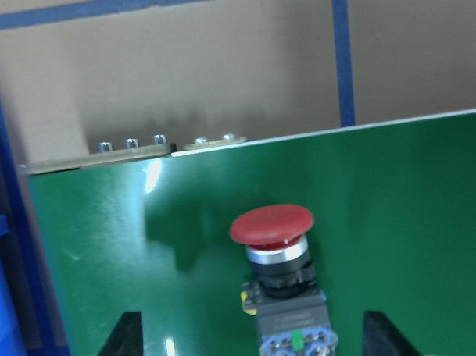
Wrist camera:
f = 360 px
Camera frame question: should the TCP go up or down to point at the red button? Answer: up
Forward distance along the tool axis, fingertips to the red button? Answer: roughly 22 mm
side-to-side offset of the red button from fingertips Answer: 8 mm to the right
